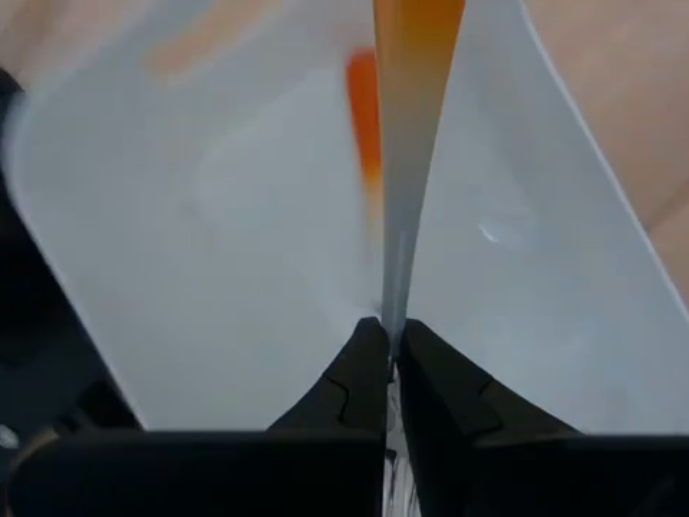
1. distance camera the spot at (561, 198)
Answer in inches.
6.8 in
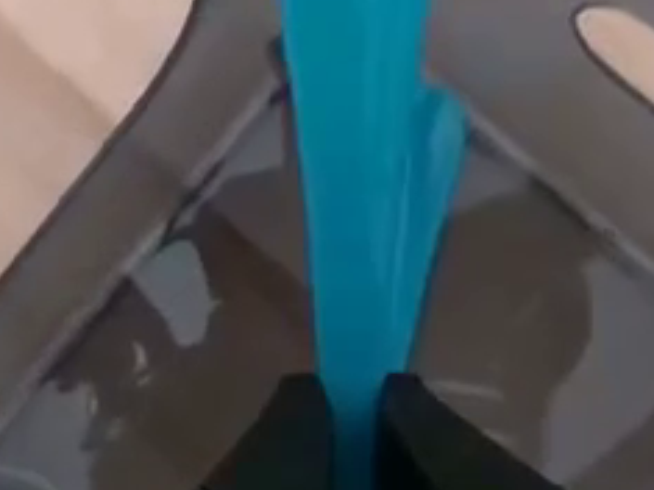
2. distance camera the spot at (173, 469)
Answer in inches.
7.0 in
